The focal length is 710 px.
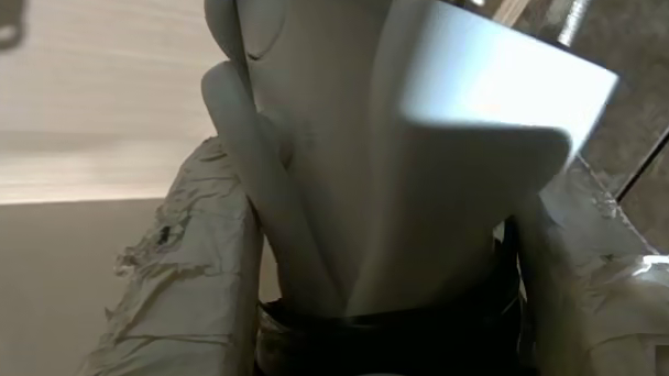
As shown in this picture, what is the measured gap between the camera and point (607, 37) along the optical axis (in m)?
0.39

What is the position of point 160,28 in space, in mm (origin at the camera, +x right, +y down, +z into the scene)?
(-85, -78, 346)

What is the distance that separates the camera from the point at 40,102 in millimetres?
330

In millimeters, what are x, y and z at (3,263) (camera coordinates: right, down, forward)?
(-164, 37, 349)

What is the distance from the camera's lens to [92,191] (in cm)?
38.9

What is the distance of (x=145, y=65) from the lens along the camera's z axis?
354 millimetres

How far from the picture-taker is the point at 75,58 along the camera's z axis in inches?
12.83

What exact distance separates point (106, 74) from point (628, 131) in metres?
0.27

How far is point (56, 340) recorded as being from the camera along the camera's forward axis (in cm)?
34.9

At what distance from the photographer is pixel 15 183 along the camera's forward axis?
0.35 metres

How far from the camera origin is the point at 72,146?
35.9cm

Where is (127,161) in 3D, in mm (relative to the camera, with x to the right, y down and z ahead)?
(-115, -15, 390)

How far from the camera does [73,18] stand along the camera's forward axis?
1.023 feet
